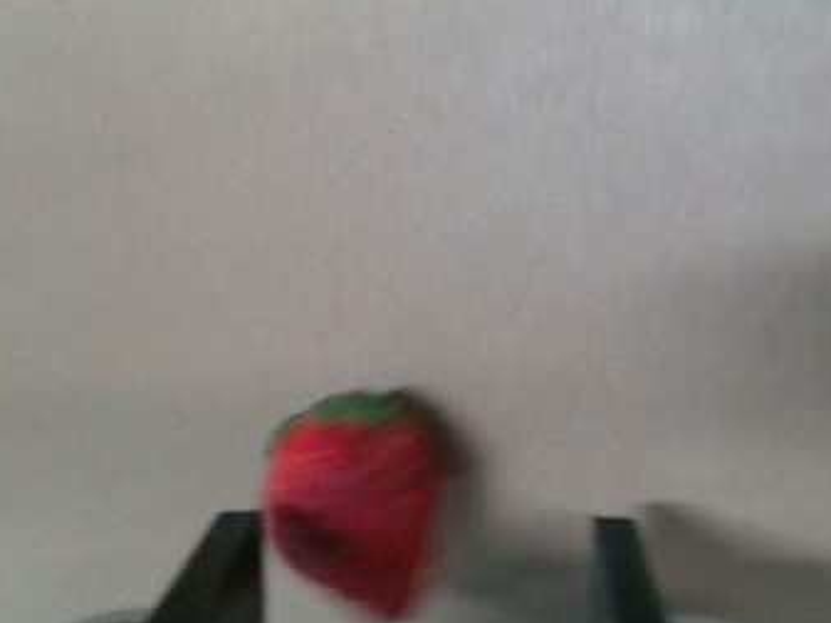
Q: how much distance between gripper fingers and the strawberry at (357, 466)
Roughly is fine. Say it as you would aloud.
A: Two centimetres
